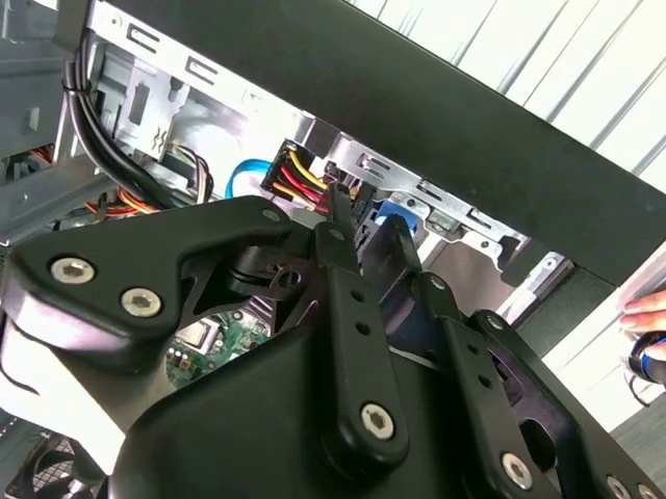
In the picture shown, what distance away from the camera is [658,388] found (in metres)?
0.39

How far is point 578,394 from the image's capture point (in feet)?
1.33

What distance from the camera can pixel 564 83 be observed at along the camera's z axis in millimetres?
284

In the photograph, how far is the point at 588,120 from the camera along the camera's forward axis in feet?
0.96

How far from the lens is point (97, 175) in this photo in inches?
11.15

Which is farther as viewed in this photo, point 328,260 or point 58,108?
point 58,108

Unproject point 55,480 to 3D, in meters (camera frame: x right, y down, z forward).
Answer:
(-0.236, 0.200, 0.348)

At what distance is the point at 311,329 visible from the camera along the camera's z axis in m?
0.09

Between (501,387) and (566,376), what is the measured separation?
1.240 feet

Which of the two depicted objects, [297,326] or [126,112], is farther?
[126,112]

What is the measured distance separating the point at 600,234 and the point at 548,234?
18mm

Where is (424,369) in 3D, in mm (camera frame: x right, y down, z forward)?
(21, 28, 93)

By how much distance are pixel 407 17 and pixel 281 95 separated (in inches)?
7.23

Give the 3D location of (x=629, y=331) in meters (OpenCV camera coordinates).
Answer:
(0.265, 0.075, 0.364)

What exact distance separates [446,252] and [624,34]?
0.612 feet

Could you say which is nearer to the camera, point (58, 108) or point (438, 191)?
point (438, 191)

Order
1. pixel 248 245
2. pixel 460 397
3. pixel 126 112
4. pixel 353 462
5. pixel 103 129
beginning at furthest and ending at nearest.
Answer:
pixel 126 112 > pixel 103 129 > pixel 248 245 > pixel 460 397 > pixel 353 462

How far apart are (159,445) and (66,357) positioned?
0.03 metres

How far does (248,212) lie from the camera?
11.0 centimetres

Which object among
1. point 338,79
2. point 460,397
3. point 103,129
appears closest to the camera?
point 460,397

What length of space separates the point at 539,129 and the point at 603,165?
0.03m

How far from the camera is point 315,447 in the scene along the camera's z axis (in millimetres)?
63

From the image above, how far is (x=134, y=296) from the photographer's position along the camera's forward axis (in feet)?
0.23
